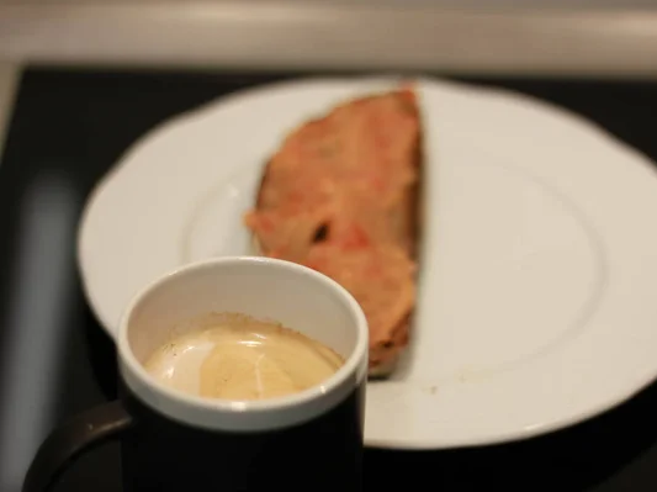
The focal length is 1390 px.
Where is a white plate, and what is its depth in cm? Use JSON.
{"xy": [493, 252], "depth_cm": 57.5}
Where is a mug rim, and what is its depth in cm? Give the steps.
Pixel: (245, 405)
Edge pixels: (117, 350), (366, 345)
Apparent size = √((366 − 117)² + (350 − 345)²) = 249 px
Real size ≈ 6.8 cm
Depth = focal length × real size / apparent size = 1390 × 6.8 / 249 = 38.0 cm
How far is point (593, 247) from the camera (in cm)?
57.3
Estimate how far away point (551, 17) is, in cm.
75.2
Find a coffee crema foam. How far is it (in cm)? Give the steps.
Pixel: (243, 360)
Edge pixels: (144, 365), (342, 360)
Apparent size = √((342 − 144)² + (365 − 360)²) = 198 px
Real size ≈ 5.8 cm
Depth = focal length × real size / apparent size = 1390 × 5.8 / 198 = 40.7 cm
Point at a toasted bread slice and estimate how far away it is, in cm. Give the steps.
Pixel: (351, 209)
Edge pixels: (337, 107), (376, 374)
Apparent size = √((376 − 337)² + (374 − 107)²) = 270 px
Real size ≈ 10.8 cm
Depth = focal length × real size / apparent size = 1390 × 10.8 / 270 = 55.6 cm
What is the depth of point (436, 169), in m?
0.632
